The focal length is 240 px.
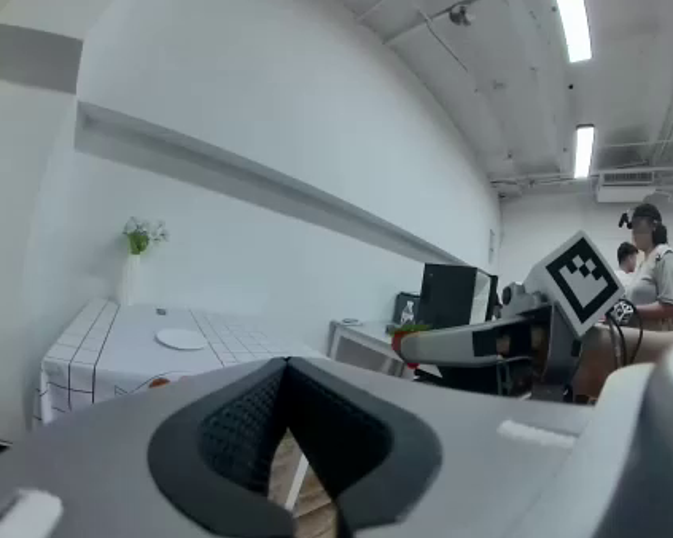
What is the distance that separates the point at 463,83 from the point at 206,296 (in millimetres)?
2921

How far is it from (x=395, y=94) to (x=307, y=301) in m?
1.74

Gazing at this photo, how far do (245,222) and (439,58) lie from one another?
2298mm

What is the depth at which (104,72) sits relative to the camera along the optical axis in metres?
0.45

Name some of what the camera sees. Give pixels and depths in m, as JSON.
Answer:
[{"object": "plate", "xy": [183, 339], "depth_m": 0.613}]

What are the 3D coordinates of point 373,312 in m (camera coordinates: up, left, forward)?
(-0.332, -0.279, 1.842)

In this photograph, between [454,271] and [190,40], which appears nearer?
[190,40]

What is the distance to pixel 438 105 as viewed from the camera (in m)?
2.24

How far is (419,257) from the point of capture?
224.5 cm

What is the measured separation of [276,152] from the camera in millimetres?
1000

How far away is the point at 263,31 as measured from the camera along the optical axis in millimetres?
867

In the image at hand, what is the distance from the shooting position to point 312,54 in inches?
43.10

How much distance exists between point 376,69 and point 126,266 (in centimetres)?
206.3

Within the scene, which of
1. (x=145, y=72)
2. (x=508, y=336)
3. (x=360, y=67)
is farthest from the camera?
(x=360, y=67)

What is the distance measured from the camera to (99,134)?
58.5 cm

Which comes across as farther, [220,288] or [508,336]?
[220,288]

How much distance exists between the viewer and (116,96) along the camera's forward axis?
50.9 centimetres

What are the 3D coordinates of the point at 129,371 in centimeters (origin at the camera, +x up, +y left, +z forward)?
(-22.5, 40.8, 36.5)
